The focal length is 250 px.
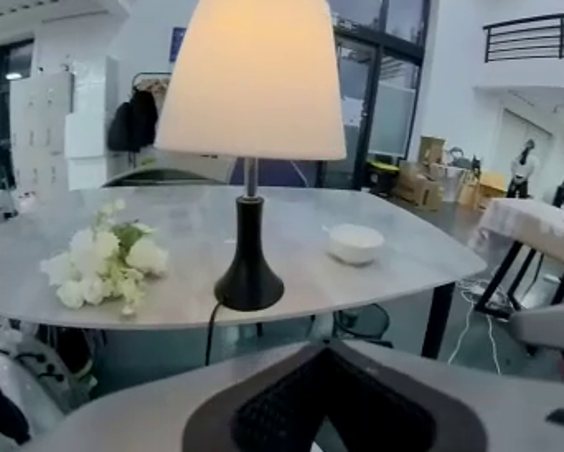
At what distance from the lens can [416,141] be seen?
152.10 inches

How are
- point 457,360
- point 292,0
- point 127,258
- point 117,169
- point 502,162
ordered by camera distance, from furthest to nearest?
point 502,162 → point 117,169 → point 457,360 → point 127,258 → point 292,0

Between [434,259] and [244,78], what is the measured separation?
1.584ft

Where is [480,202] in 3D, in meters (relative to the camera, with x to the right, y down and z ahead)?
(3.899, -0.460, 3.980)

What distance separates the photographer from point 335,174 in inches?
160.60

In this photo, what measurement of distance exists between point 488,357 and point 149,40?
14.390 ft

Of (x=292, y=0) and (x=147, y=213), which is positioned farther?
(x=147, y=213)

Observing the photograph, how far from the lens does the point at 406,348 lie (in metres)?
1.094

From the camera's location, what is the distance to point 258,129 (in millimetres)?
203

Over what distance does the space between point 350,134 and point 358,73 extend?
1019mm

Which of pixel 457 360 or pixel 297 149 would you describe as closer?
pixel 297 149

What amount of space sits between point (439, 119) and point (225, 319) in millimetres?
4749

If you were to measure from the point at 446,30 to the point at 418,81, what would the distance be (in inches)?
42.34

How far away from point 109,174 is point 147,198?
2.596m

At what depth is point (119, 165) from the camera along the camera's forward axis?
282.8 centimetres

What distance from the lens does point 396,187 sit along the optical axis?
3.993 metres

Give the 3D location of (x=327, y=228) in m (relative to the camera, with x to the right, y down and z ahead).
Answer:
(0.108, 0.006, 0.588)

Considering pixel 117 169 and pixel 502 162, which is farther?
pixel 502 162

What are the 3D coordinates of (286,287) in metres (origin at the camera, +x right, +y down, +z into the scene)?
(0.005, 0.092, 0.366)

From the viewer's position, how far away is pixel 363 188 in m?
4.227

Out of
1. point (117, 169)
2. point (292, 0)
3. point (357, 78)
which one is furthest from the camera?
point (357, 78)

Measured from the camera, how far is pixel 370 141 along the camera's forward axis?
396.3cm

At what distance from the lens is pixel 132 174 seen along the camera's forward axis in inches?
81.31
